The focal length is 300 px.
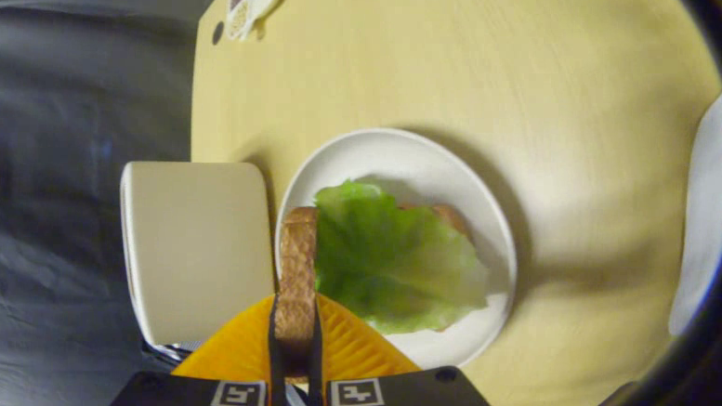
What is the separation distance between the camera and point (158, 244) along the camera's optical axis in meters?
0.232

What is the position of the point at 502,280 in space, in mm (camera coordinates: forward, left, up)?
(167, -88, -54)

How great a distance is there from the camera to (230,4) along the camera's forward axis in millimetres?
384

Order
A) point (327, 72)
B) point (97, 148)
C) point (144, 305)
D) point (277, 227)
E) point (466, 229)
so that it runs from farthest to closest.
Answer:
point (97, 148) > point (277, 227) > point (327, 72) > point (144, 305) > point (466, 229)

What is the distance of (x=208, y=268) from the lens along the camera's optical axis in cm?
26.9

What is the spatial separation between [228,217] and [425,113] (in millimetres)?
221

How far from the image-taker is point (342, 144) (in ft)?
0.760

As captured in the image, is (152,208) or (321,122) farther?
(321,122)

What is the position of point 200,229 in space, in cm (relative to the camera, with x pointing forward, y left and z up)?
(26.7, 15.5, -3.3)

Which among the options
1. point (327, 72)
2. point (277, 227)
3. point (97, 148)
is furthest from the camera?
point (97, 148)

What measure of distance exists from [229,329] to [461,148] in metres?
0.183

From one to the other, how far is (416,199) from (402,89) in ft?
0.321

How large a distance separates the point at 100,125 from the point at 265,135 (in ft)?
1.892

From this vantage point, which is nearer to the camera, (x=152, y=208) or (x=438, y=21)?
(x=438, y=21)

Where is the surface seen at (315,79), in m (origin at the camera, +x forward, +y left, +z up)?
(0.287, 0.043, 0.145)

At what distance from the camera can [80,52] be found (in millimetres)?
428

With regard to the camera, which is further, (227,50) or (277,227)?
(227,50)

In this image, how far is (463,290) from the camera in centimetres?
16.0

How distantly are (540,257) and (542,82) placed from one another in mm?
123

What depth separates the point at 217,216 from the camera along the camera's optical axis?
11.13 inches

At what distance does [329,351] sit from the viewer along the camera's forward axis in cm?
9.5

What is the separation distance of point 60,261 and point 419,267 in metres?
0.926

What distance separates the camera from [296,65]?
304 millimetres
